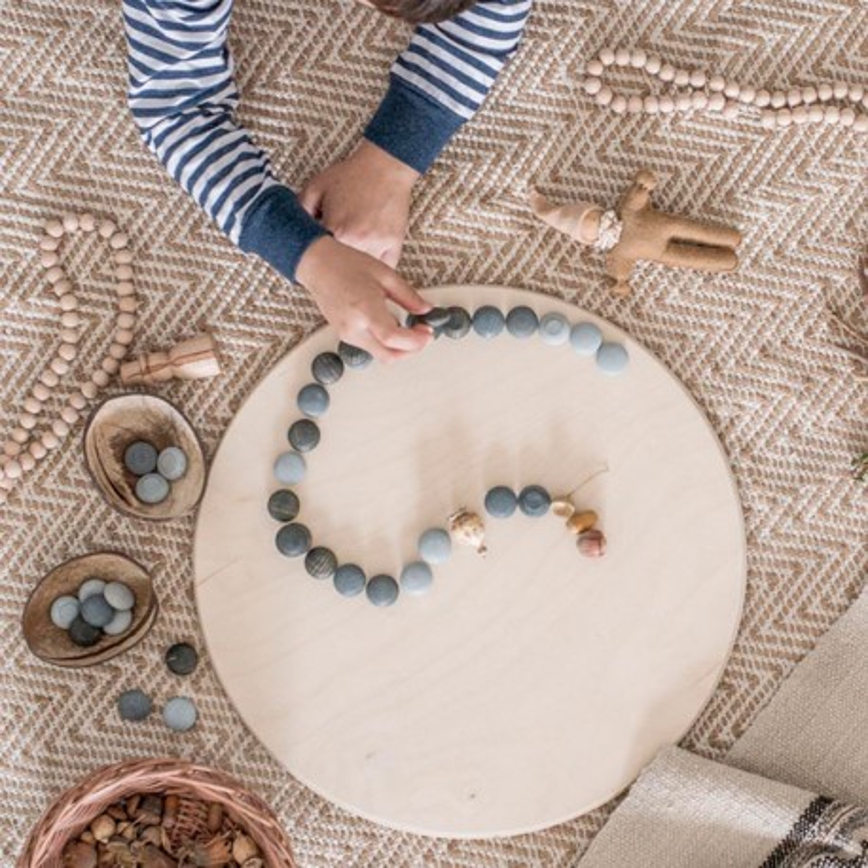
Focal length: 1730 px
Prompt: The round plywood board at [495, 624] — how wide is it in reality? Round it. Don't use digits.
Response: forty-one centimetres

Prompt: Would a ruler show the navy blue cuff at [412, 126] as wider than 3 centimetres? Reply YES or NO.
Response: YES

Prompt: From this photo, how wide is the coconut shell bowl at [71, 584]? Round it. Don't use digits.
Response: eight centimetres

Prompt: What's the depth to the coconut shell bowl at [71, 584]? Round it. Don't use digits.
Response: one hundred thirty centimetres

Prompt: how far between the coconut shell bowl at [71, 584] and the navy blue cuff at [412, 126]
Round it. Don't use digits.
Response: forty-three centimetres

